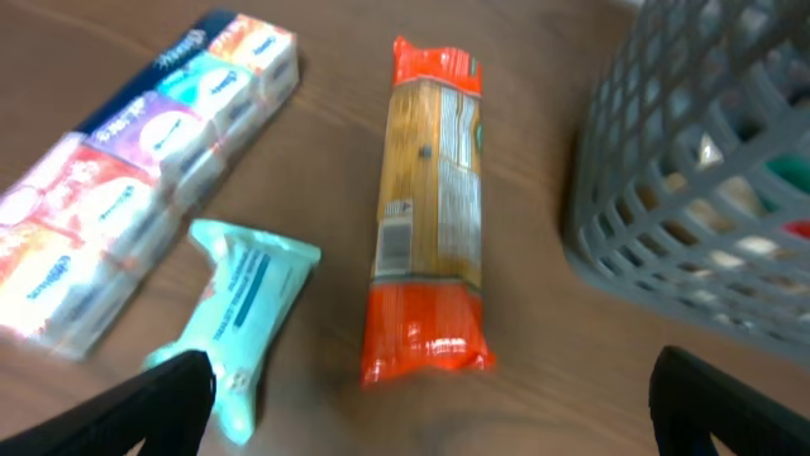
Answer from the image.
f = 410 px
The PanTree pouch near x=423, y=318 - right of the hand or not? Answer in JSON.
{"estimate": true}
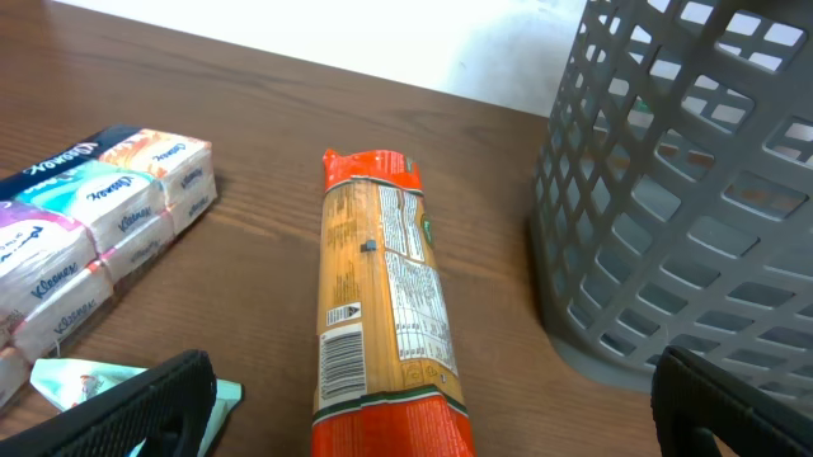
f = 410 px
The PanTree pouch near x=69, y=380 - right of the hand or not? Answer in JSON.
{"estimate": false}
